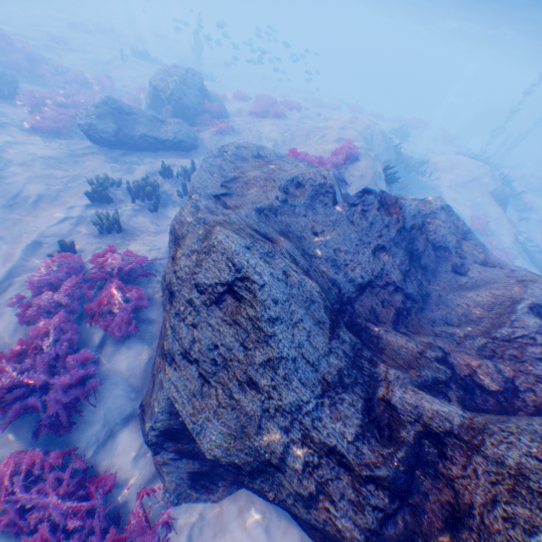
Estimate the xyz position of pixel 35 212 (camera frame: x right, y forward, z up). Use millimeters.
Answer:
(-7859, 9062, 1968)

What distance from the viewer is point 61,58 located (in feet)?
65.4

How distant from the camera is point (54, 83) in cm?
1781

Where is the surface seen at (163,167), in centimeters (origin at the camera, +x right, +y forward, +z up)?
(-458, 1159, 444)

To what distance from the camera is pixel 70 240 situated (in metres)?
8.55

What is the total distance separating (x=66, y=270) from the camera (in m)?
6.90

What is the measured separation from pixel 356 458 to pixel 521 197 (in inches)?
1081

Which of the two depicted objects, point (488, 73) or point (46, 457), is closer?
point (46, 457)

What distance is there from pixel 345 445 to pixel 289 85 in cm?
4685

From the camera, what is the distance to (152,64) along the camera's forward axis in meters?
25.6

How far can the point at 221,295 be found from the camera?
14.7 ft

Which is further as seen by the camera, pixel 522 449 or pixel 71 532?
pixel 71 532

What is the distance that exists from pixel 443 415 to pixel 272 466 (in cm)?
243

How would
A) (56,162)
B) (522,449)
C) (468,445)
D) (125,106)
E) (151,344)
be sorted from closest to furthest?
(522,449)
(468,445)
(151,344)
(56,162)
(125,106)

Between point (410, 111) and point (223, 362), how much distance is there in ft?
268

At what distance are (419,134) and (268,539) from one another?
3893 centimetres

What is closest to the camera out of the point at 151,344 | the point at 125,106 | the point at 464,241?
the point at 151,344

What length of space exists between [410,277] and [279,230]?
3.26 meters

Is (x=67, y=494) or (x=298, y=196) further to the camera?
(x=298, y=196)

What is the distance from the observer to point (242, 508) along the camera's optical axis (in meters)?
4.69

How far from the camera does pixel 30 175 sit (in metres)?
9.94

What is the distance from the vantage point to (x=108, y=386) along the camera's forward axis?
18.8 feet

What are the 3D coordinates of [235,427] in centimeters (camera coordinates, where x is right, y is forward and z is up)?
(-53, 412, -237)
